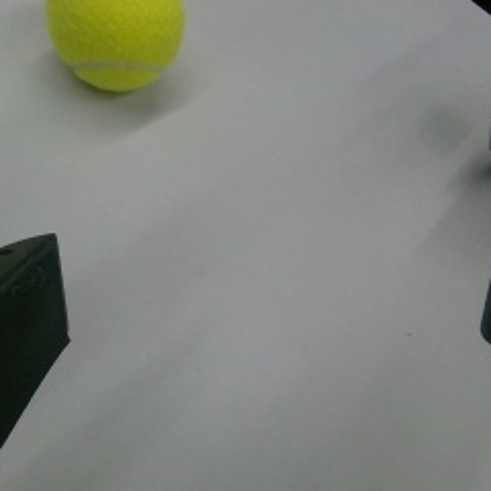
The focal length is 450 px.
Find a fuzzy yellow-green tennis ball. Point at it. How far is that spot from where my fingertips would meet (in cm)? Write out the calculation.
Where the fingertips would meet: pixel (265, 275), depth ≈ 11.4 cm
Fuzzy yellow-green tennis ball: pixel (117, 35), depth ≈ 19.5 cm
Ahead = object depth - fingertip depth = 19.5 - 11.4 = 8.1 cm
Right of the fingertips ≈ -5.8 cm
Down from the fingertips ≈ -10.0 cm
Total distance = √(ahead² + right² + down²) = √(8.1² + (-5.8)² + (-10.0)²) = 14.1 cm
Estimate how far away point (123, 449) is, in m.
0.164
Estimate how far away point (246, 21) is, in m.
0.304
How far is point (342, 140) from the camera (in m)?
0.280
